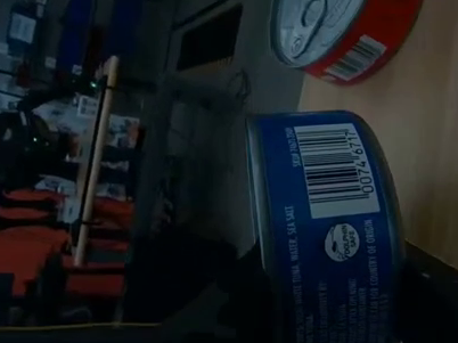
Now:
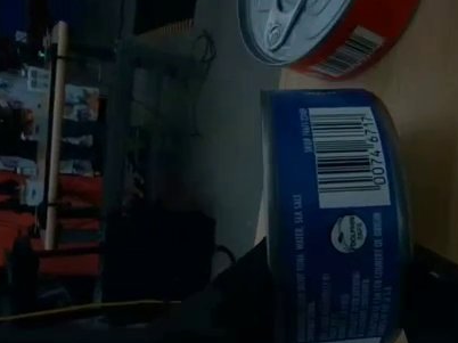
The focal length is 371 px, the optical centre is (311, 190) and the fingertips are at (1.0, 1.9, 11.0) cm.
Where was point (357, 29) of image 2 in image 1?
[362, 37]
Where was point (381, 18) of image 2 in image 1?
[383, 28]
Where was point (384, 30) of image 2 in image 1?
[386, 39]
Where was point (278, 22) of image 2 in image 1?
[301, 35]
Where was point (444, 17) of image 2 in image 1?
[436, 30]
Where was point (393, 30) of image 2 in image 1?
[394, 39]
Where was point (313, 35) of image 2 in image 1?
[327, 43]
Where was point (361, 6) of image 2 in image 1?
[366, 18]
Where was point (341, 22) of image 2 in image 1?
[349, 31]
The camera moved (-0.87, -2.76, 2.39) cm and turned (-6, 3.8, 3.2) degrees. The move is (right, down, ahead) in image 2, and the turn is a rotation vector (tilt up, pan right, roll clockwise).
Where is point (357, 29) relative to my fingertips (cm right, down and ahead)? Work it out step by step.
Same point in image 1: (362, 37)
Lens distortion: small
Without the rotation = (362, 37) rotated by (6, -3.8, -3.2) degrees = (329, -12)
Shift in y = -12 − 29 = -41 px
Pixels from centre = -12 − 190 = -202 px
Depth = (focal length × move down − pixels from centre × move ahead) / shift = (371 × (-2.76) − (-202) × 2.39) / (-41) = (-1023.96 − (-482.78)) / (-41) = -541.18 / (-41) = 13.2 cm
Right of the camera = (x − centre x) × depth / focal length = (357 − 311) × 13.2 / 371 = 1.6 cm
Down from the camera = (y − centre y) × depth / focal length = (29 − 190) × 13.2 / 371 = -5.7 cm
Offset = (right, down, depth) − fingertips = (1.6, -5.7, 13.2) − (1.0, 1.9, 11.0) = (0.6, -7.6, 2.2) cm
If I closed now, would that point be between the fingertips? no
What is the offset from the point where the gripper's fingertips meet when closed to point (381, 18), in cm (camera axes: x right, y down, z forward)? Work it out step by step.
Same point in image 1: (383, 28)
Lens distortion: small
Without the rotation = (383, 28) rotated by (6, -3.8, -3.2) degrees = (350, -22)
Shift in y = -22 − 18 = -40 px
Pixels from centre = -22 − 190 = -212 px
Depth = (focal length × move down − pixels from centre × move ahead) / shift = (371 × (-2.76) − (-212) × 2.39) / (-40) = (-1023.96 − (-506.68)) / (-40) = -517.28 / (-40) = 12.9 cm
Right of the camera = (x − centre x) × depth / focal length = (381 − 311) × 12.9 / 371 = 2.4 cm
Down from the camera = (y − centre y) × depth / focal length = (18 − 190) × 12.9 / 371 = -6.0 cm
Offset = (right, down, depth) − fingertips = (2.4, -6.0, 12.9) − (1.0, 1.9, 11.0) = (1.4, -7.9, 1.9) cm
If I closed now, would that point be between the fingertips? no
